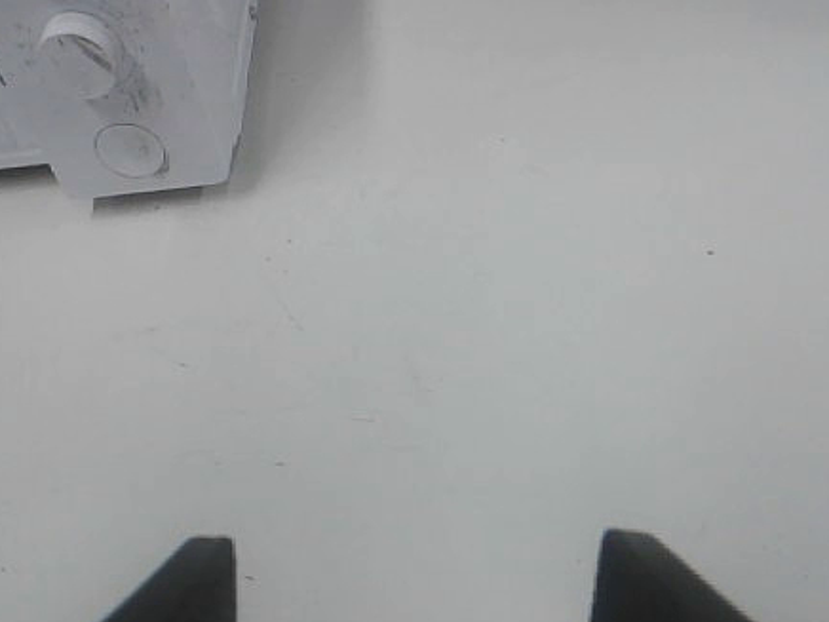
Q: If you covered the half of the photo that does show the part of the microwave @ (84, 58), which half would stay visible, left or right?
A: right
Q: If I push the round button @ (132, 153) from its right side, will it move away from the centre or toward the centre of the photo?
A: away from the centre
Q: Which side of centre would the microwave @ (84, 58) appear on in a copy of this photo wrongly mirrored left-to-right twice, left or right?
A: left
